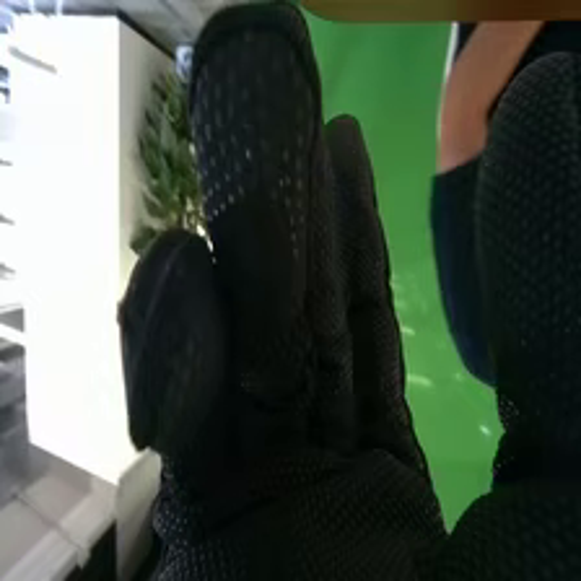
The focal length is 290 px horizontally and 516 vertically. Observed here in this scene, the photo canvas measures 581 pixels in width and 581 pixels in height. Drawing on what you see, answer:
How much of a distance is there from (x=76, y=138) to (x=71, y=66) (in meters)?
0.333

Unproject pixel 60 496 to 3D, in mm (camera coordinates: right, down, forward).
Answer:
(-2152, 1083, 2689)

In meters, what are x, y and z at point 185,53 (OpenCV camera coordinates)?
(-0.942, -1.158, 2.544)

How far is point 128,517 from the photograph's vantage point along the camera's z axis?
8.767 feet

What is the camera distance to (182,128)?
2615 millimetres

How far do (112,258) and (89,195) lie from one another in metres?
0.359

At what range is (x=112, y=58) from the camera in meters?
2.386

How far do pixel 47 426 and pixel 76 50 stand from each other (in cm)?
195.8

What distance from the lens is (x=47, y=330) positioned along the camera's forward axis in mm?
2673

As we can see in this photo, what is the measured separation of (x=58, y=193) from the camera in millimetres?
2552

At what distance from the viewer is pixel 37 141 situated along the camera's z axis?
2539 millimetres

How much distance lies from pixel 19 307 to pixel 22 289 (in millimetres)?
111

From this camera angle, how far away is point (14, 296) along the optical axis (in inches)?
106.30

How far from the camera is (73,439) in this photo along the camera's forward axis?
8.951ft

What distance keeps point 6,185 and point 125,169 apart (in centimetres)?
112.2

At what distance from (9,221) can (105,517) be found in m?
1.742

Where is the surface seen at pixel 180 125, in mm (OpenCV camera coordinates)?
(-1010, -819, 2607)

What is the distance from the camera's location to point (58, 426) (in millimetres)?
2743
